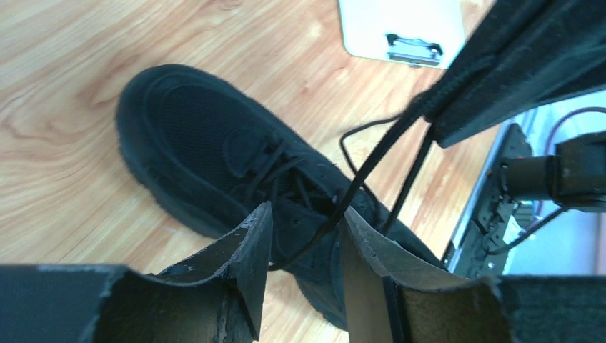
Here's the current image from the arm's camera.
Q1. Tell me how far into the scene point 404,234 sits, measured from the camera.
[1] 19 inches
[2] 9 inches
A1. [2] 9 inches

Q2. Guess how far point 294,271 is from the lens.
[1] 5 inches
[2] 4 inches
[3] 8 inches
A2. [3] 8 inches

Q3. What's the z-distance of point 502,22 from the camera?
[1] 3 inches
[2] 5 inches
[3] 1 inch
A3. [1] 3 inches

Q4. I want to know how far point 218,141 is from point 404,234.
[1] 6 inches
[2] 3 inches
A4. [1] 6 inches

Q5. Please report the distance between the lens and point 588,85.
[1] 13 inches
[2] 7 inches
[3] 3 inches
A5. [3] 3 inches

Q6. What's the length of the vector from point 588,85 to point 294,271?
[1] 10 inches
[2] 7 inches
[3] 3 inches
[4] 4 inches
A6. [2] 7 inches

